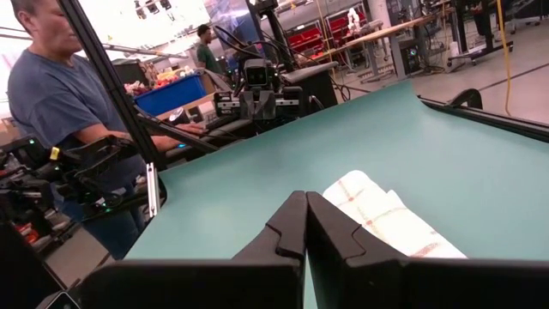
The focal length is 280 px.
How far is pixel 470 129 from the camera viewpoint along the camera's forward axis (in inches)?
21.11

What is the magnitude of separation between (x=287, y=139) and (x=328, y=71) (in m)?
0.760

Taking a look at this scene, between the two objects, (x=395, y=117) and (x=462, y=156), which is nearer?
(x=462, y=156)

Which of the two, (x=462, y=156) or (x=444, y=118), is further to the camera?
(x=444, y=118)

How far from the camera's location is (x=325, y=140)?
29.68 inches

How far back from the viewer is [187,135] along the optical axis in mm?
793

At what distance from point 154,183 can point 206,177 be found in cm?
13.6

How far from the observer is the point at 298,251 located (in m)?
0.063

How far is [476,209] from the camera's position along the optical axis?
344 mm

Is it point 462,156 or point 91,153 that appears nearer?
point 462,156

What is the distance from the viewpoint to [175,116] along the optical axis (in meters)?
1.921

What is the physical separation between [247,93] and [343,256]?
0.539 m

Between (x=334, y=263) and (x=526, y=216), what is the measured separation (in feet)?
1.181

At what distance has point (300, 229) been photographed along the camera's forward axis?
7.3 cm

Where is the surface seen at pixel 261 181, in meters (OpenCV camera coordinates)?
(-0.036, 0.059, 0.643)

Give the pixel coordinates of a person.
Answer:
(60, 95)

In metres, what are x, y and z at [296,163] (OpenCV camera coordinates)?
(0.047, 0.019, 0.670)

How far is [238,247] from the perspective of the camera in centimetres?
43.1
